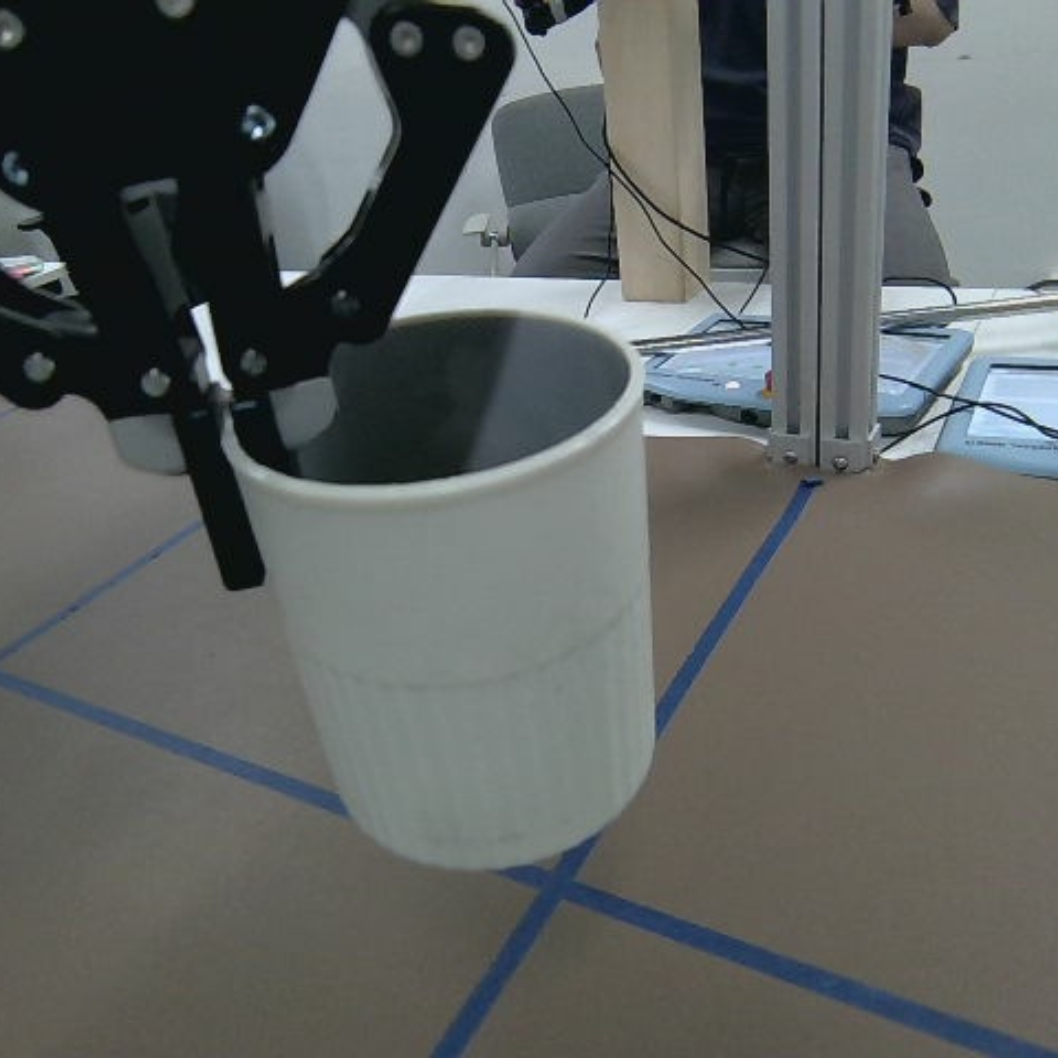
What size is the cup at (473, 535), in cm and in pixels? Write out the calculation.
True span ≈ 13.3 cm
Edges: (405, 323), (573, 843)
Apparent span = √((573 − 405)² + (843 − 323)²) = 546 px
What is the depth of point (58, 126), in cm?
16.2
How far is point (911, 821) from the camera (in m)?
0.41
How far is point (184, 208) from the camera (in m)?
0.17
